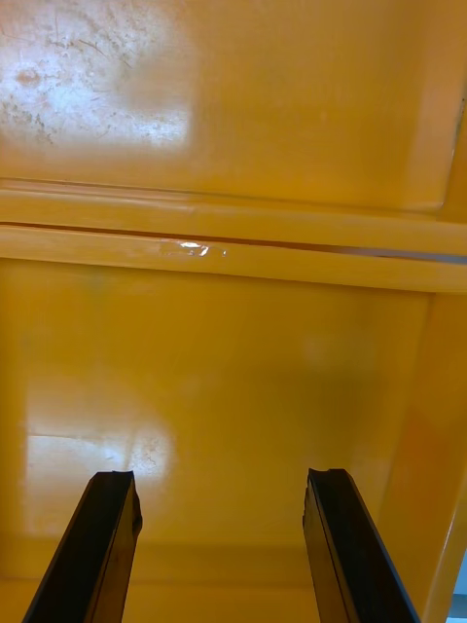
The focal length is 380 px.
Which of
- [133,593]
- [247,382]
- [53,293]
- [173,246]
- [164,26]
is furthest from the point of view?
[133,593]

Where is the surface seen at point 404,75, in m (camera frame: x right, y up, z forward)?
(0.105, 0.132, 0.221)

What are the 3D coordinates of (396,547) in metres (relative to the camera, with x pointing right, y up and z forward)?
(0.128, -0.182, 0.280)

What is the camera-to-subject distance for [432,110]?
226 millimetres

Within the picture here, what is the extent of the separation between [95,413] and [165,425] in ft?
0.163

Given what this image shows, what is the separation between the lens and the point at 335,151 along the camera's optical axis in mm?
230

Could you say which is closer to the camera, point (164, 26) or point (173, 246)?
point (173, 246)

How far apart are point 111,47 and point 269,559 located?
1.238 feet

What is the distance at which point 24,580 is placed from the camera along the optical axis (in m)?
0.300

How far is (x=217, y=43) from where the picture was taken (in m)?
0.213

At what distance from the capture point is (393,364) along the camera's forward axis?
0.877 feet

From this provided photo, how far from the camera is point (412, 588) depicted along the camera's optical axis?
0.858 feet

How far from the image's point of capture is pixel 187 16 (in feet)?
0.684

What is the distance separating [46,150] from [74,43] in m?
0.060

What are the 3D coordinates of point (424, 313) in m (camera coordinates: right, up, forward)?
(0.136, -0.008, 0.259)

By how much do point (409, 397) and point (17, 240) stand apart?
0.267 meters

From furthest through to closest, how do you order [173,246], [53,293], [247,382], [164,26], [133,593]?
[133,593], [247,382], [53,293], [164,26], [173,246]

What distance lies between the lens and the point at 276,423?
276 mm

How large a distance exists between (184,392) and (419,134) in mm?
223

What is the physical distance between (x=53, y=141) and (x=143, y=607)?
1.125 ft

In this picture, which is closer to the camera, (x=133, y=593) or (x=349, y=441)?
(x=349, y=441)

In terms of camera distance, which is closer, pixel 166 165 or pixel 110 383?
pixel 166 165

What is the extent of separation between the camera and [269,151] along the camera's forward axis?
0.228 m
